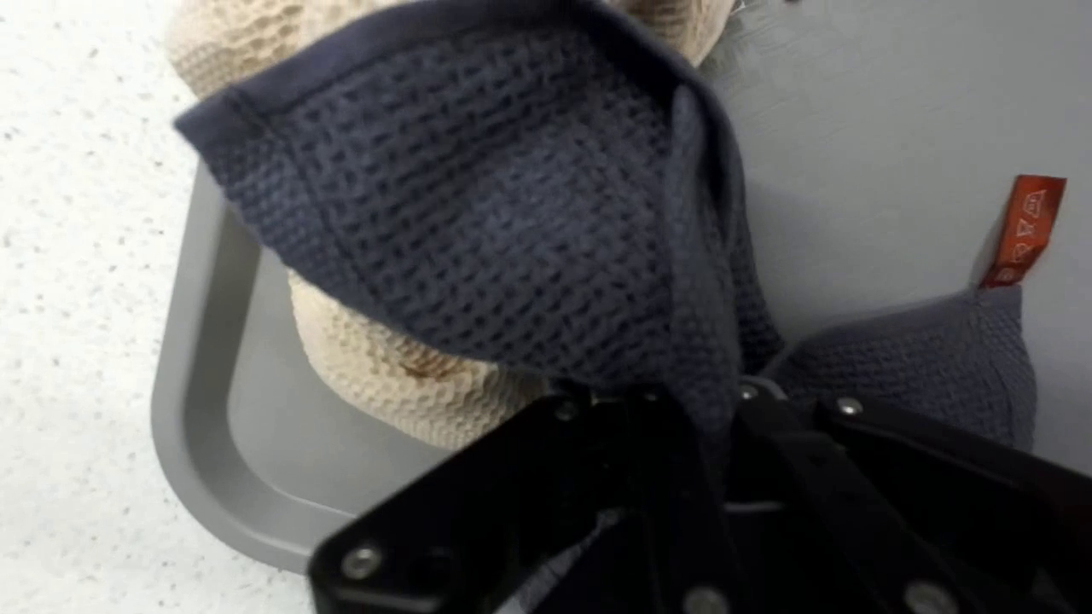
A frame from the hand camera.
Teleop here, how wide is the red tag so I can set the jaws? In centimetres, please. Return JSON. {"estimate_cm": 1.6}
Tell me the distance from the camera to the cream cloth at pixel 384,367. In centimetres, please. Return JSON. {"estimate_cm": 18.7}
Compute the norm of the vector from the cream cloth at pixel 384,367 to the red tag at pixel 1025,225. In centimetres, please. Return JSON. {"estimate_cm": 21.8}
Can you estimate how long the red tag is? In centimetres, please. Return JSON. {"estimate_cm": 3.9}
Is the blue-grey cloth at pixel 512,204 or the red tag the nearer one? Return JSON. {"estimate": "blue-grey cloth"}
